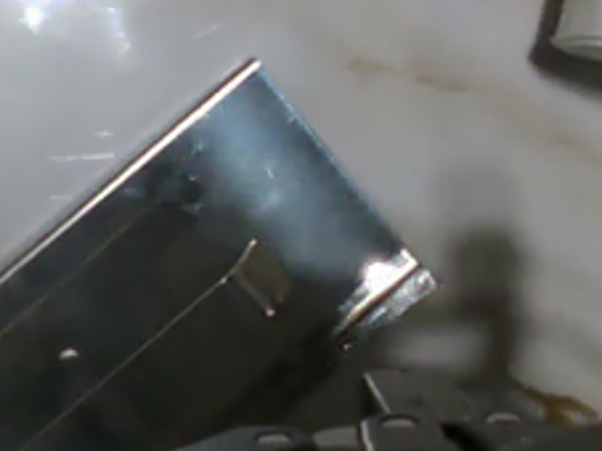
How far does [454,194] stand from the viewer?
0.432 meters

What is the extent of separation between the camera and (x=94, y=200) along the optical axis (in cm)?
40.6

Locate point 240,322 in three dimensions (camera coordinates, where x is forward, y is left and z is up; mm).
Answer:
(420, 21, -34)

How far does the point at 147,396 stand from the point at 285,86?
118mm

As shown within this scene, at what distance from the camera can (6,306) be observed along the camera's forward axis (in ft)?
1.328

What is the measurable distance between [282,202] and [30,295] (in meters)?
0.092

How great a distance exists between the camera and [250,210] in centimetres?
41.5

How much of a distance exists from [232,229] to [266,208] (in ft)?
0.046

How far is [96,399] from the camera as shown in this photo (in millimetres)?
413

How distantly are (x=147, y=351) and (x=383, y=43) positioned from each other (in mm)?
135

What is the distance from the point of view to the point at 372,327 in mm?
430

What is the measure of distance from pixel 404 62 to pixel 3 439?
19.0cm

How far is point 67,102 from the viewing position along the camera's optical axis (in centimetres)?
40.5

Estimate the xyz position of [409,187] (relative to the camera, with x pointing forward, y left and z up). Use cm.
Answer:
(42.9, -3.8, 1.4)

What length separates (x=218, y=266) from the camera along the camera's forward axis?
0.416 meters

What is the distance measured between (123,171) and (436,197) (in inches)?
4.40

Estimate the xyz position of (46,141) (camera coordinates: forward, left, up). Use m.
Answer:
(0.406, 0.087, 0.029)

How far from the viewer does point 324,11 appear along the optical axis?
416mm
